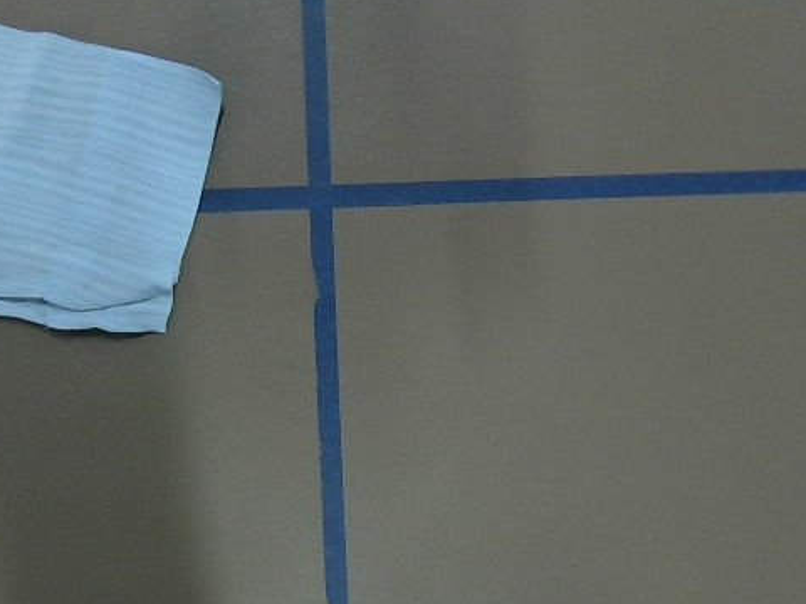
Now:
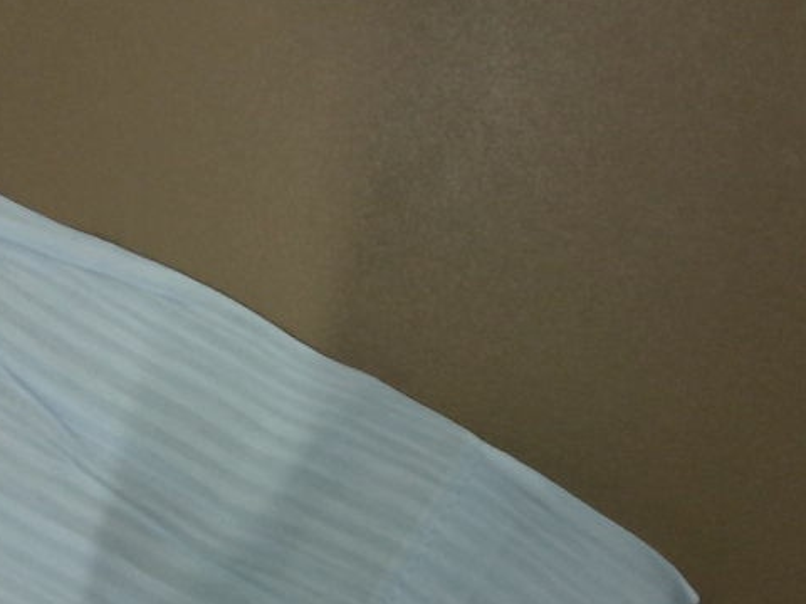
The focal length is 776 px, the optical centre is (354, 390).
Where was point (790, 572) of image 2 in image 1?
[268, 67]
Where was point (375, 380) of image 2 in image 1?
[54, 36]
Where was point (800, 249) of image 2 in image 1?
out of view
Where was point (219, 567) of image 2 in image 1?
[13, 144]
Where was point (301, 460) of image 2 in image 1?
[33, 83]
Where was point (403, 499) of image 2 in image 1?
[86, 87]
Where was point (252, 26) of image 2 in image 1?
out of view
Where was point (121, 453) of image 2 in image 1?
out of view
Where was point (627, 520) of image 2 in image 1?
[189, 66]
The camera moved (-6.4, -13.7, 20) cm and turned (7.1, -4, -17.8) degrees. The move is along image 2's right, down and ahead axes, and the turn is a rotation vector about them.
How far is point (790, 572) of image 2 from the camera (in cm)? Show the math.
Match in image 1: (268, 67)
Lens distortion: small
Without the rotation = (268, 67) rotated by (-7.1, 4, 17.8) degrees = (408, 172)
Parallax in y = 172 - 572 = -400 px
Pixels from centre = 172 - 390 = -218 px
Depth = (focal length · move down - pixels from centre · move ahead) / parallax = (776 · (-13.7) - (-218) · 20) / (-400) = (-10631.2 - (-4360)) / (-400) = -6271.2 / (-400) = 15.7 cm
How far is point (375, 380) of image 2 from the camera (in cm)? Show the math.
Match in image 1: (54, 36)
Lens distortion: small
Without the rotation = (54, 36) rotated by (-7.1, 4, 17.8) degrees = (226, 90)
Parallax in y = 90 - 380 = -290 px
Pixels from centre = 90 - 390 = -300 px
Depth = (focal length · move down - pixels from centre · move ahead) / parallax = (776 · (-13.7) - (-300) · 20) / (-290) = (-10631.2 - (-6000)) / (-290) = -4631.2 / (-290) = 16.0 cm
